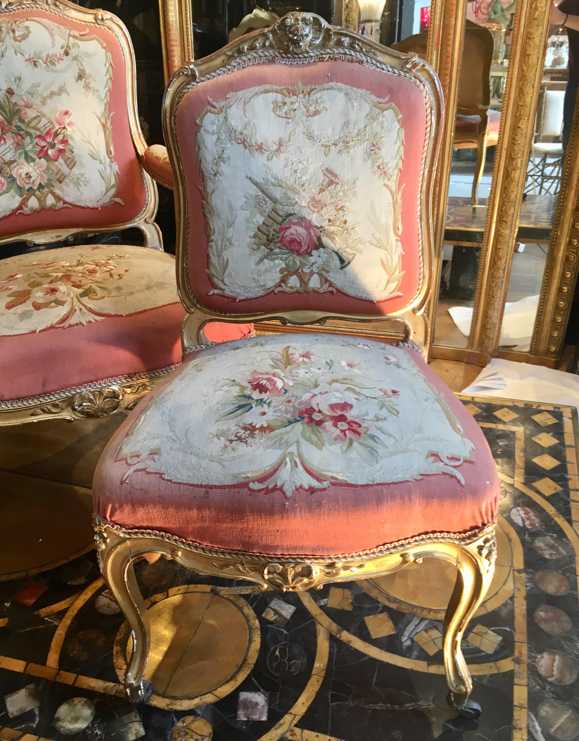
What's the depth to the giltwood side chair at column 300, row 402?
Maybe 1.077 m.
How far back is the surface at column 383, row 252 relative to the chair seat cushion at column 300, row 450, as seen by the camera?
About 0.239 m further away.
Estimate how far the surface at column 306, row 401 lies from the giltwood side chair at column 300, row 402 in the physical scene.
Just about 0.008 m.
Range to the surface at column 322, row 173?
Approximately 1.226 m.
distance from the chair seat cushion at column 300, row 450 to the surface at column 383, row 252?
Approximately 0.385 m.
